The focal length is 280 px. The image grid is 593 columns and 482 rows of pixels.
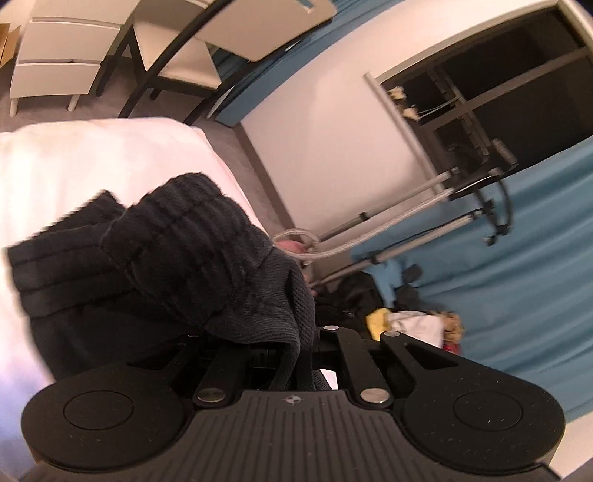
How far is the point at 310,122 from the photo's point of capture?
132.3 centimetres

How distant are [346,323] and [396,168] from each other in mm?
751

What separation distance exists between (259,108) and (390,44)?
805 mm

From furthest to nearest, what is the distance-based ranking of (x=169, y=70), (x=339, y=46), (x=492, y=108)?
1. (x=339, y=46)
2. (x=492, y=108)
3. (x=169, y=70)

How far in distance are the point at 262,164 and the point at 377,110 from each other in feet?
2.29

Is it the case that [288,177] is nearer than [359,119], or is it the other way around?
[359,119]

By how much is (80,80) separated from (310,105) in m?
1.08

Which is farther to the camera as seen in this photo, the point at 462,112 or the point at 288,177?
the point at 288,177

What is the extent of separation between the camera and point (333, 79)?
1.20 m

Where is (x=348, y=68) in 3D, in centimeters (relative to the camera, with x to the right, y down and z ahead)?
(27.3, -89.7, 115.2)

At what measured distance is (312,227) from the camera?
4.823 feet

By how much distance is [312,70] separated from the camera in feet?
4.05

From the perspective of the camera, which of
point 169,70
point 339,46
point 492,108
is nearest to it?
point 169,70

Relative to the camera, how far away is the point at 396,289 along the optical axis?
3.756 feet

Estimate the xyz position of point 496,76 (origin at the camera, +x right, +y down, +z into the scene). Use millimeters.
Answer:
(994, -845, 885)

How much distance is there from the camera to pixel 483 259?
3.453ft

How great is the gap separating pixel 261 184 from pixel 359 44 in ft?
3.09

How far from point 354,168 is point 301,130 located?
34.6 cm

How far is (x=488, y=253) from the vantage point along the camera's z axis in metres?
1.03

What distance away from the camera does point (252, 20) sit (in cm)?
56.4

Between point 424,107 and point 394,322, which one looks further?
point 424,107

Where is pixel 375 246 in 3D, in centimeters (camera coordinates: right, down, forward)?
(31.6, -1.7, 103.5)

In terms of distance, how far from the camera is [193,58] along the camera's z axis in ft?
2.67
